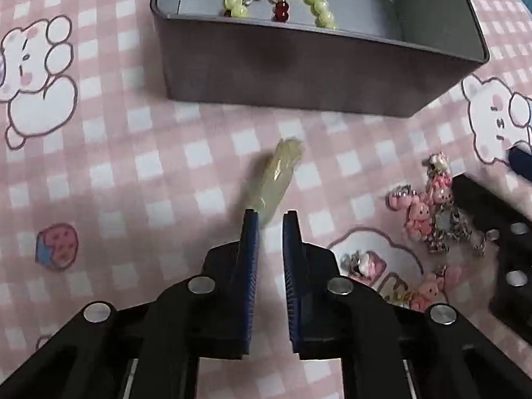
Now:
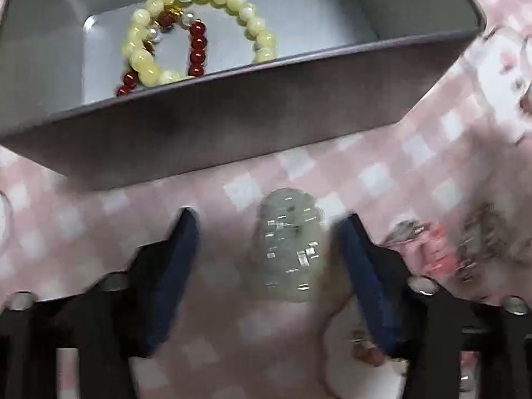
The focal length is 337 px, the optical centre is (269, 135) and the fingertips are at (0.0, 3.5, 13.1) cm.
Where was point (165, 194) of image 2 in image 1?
[231, 118]
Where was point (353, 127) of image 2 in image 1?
[377, 110]
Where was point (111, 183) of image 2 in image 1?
[188, 96]
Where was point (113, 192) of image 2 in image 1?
[187, 104]
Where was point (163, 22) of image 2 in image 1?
out of view
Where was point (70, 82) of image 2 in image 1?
[175, 10]
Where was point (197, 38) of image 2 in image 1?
[281, 12]
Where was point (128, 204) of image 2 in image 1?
[198, 117]
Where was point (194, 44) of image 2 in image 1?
[277, 16]
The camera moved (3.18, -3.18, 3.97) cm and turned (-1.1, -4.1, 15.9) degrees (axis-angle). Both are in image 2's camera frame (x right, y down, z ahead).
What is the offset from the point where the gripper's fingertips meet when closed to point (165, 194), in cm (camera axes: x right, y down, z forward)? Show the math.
In image 1: (231, 118)
Lens distortion: small
Corrected for the turn = (231, 118) rotated by (1.1, 4.1, -15.9) degrees = (251, 119)
Shift in x = 251 - 165 = 86 px
Pixels from centre = 251 - 269 = -18 px
Depth = (focal length × move right - pixels from centre × move ahead) / shift = (337 × 3.18 - (-18) × 3.97) / 86 = (1071.66 - (-71.46)) / 86 = 1143.12 / 86 = 13.3 cm
Right of the camera ≈ -4.3 cm
Down from the camera ≈ 2.4 cm
Offset = (right, down, depth) - fingertips = (-4.3, 2.4, 13.3) - (0.0, 3.5, 13.1) = (-4.3, -1.1, 0.2) cm
Is that point where the fingertips would close? maybe
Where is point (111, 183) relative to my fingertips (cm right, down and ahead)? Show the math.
In image 1: (188, 96)
Lens distortion: too large to triangulate
Depth ≈ 12.0 cm
Right of the camera ≈ -6.1 cm
Down from the camera ≈ 1.9 cm
Offset = (right, down, depth) - fingertips = (-6.1, 1.9, 12.0) - (0.0, 3.5, 13.1) = (-6.1, -1.6, -1.1) cm
Is that point where the fingertips would close? no
